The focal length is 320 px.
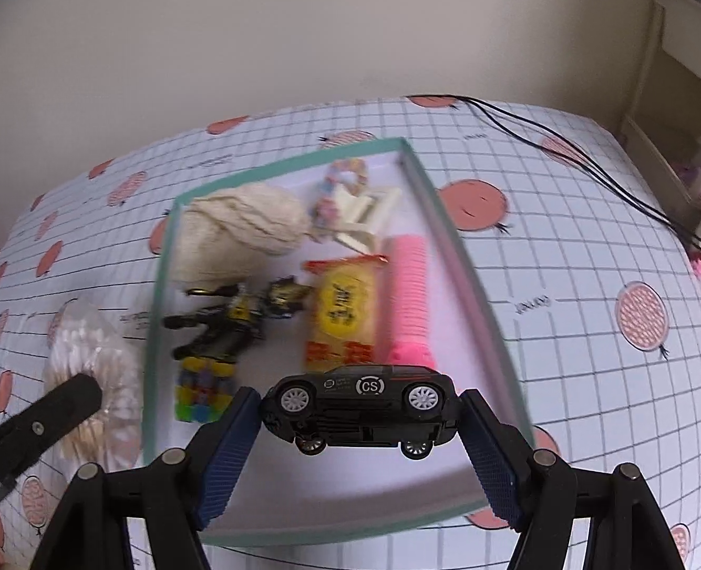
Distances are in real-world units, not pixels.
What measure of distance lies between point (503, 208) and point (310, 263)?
175 millimetres

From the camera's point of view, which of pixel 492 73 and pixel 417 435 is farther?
pixel 492 73

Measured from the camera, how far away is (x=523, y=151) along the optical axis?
30.1 centimetres

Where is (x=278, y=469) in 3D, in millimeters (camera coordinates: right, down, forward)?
(-45, 112, 172)

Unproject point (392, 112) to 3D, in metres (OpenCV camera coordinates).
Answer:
(0.051, -0.216, 0.362)

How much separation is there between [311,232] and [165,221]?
7.35 inches

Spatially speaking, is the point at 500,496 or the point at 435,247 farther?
the point at 435,247

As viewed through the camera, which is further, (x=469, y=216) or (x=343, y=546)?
(x=469, y=216)

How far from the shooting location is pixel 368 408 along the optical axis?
0.336 ft

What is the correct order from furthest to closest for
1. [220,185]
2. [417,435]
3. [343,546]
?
1. [220,185]
2. [343,546]
3. [417,435]

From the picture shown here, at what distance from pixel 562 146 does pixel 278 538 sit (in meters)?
0.458

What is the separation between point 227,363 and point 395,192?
0.169 meters

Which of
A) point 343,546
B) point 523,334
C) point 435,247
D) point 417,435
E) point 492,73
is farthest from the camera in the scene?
point 492,73

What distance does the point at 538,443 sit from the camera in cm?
15.8

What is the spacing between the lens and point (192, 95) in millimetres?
429

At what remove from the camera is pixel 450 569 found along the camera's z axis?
0.412 ft

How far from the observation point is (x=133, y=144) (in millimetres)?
479

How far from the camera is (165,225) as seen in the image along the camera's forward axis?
0.310 metres

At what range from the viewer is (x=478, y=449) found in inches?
3.49

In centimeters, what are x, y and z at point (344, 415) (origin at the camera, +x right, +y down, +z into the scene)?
(-0.2, 4.4, 10.3)

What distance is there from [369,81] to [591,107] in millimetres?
374

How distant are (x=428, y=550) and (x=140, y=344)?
268 millimetres

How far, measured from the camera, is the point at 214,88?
1.391 ft
